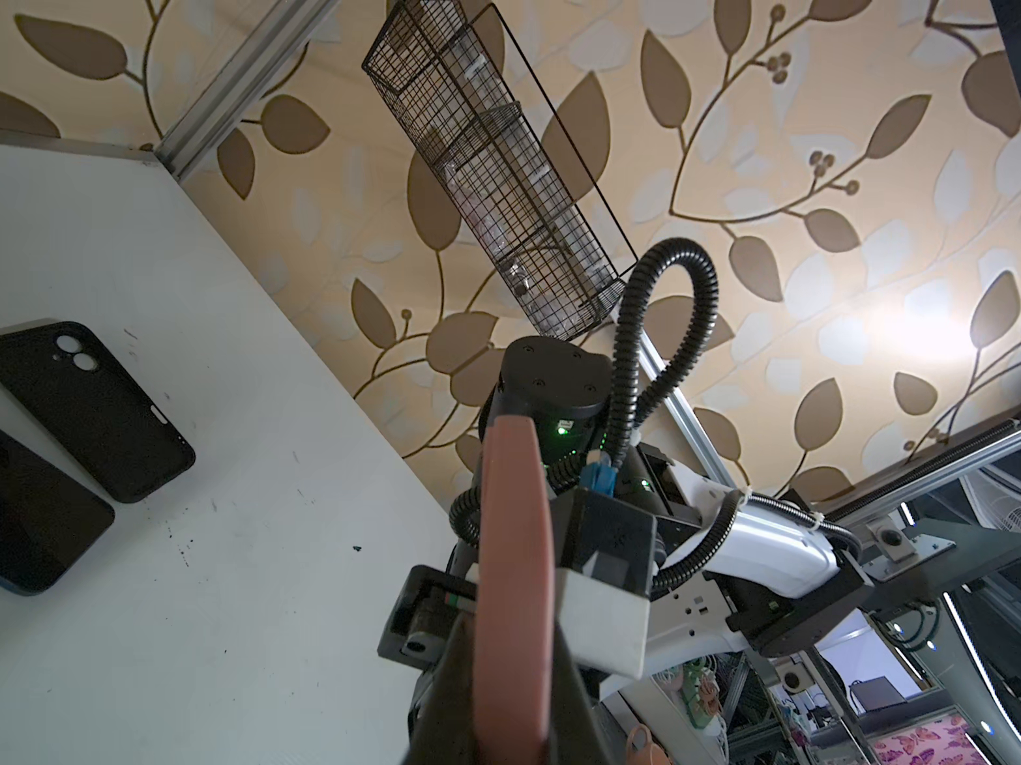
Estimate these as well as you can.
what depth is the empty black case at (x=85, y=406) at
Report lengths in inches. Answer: 14.0 in.
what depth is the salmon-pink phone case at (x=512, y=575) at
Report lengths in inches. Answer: 2.6 in.
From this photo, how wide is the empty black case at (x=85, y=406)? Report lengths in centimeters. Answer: I'd put it at 7.8 cm.
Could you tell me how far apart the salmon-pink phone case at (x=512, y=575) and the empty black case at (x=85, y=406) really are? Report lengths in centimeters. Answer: Looks like 45.2 cm.
